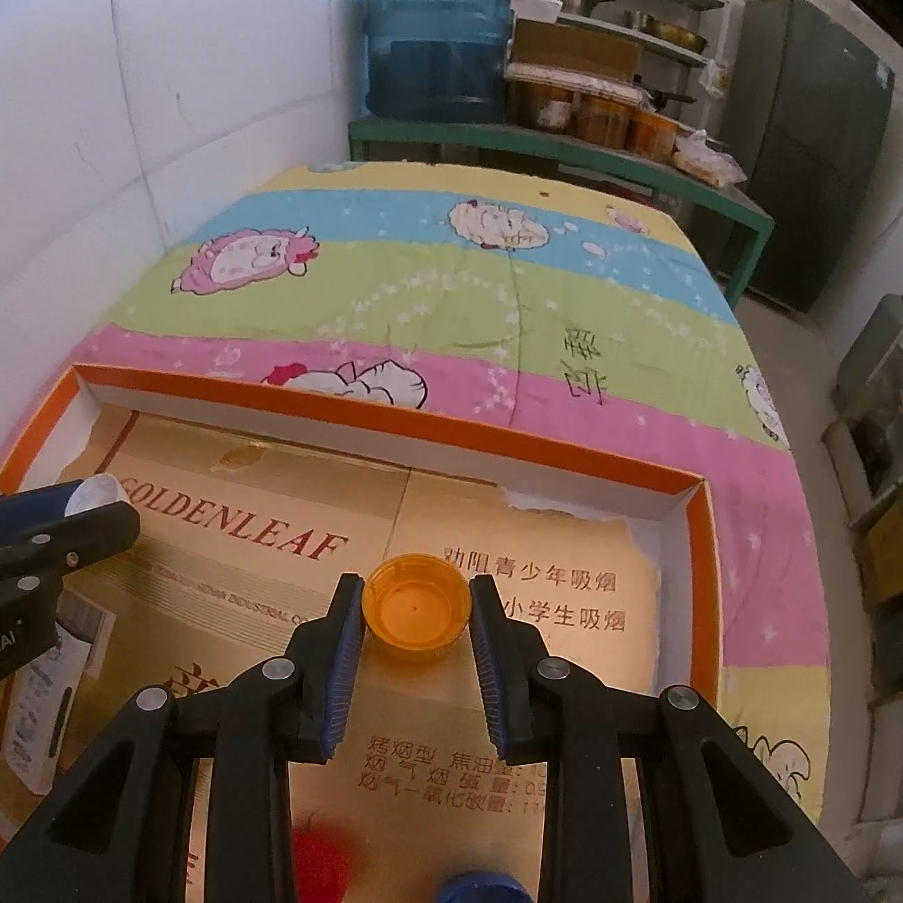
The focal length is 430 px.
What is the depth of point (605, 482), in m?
0.149
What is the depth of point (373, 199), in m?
0.343
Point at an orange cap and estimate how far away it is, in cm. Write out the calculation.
Pixel: (418, 610)
Endpoints: (379, 566), (454, 642)
Span in pixels = sqrt((454 - 379)^2 + (642 - 566)^2) = 107 px
Actual span: about 3.0 cm
Depth = focal length * actual span / span in pixels = 430 * 3.0 / 107 = 12.1 cm
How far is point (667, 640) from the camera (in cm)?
12.7
